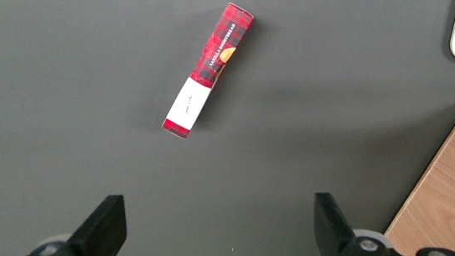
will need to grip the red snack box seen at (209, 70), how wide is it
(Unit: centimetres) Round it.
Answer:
4
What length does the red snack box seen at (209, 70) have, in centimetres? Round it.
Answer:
22
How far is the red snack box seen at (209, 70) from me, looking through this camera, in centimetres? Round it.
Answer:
47
